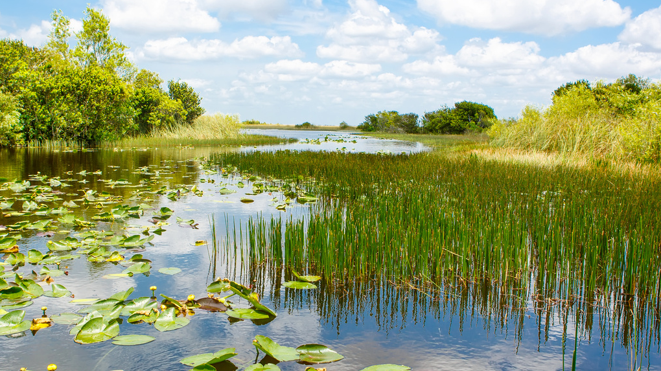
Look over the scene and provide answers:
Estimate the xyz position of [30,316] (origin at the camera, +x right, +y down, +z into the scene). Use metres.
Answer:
(-1.89, 0.83, 2.91)

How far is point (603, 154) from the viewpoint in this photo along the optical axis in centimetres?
1255

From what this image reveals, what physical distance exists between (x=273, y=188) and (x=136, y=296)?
5.82 m

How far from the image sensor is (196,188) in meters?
8.50

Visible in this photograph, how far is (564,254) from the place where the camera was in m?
3.86

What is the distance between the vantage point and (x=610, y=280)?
363cm

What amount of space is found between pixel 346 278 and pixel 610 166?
843cm

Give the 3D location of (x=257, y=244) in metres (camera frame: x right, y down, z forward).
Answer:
(-0.68, 0.55, 4.41)

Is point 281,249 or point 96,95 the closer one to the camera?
point 281,249

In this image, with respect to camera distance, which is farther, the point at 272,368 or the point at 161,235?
the point at 161,235

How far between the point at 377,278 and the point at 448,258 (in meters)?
0.61

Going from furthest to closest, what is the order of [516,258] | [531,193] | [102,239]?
[531,193] → [102,239] → [516,258]

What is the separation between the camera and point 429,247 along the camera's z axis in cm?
403

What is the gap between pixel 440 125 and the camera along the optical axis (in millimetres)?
43435

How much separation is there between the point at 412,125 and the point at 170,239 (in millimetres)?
45853

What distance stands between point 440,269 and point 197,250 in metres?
2.33

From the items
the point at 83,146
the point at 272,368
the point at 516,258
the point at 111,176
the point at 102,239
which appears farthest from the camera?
the point at 83,146

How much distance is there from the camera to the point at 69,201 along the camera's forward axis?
6.85m

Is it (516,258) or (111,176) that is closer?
(516,258)

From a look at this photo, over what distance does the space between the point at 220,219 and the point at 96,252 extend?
2.03m

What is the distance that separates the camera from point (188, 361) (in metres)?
2.37

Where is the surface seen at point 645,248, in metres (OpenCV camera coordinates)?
(2.25, 0.46, 3.54)

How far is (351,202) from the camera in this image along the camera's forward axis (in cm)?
683
